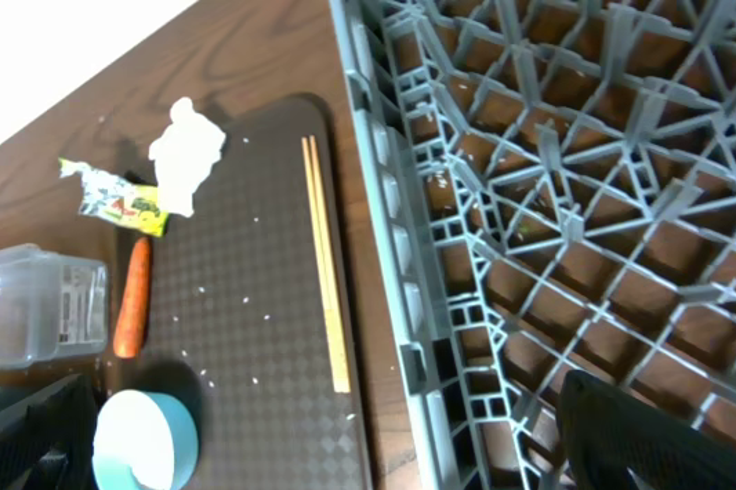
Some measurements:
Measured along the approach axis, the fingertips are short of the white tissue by 41cm.
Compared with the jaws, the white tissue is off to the left.
